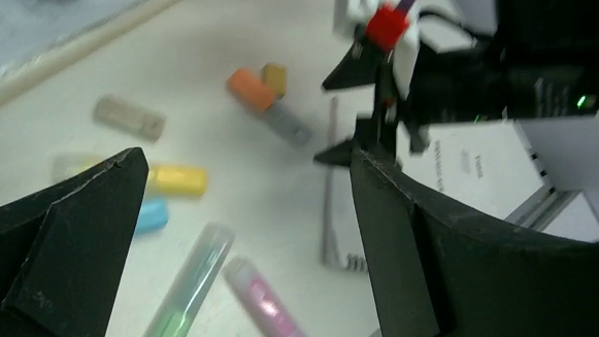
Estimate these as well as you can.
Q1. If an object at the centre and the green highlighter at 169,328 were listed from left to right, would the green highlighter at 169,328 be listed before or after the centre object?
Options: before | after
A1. before

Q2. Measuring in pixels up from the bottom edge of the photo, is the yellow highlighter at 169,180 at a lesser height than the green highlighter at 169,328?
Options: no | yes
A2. no

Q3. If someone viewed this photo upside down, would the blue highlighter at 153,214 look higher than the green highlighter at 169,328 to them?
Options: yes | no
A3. no

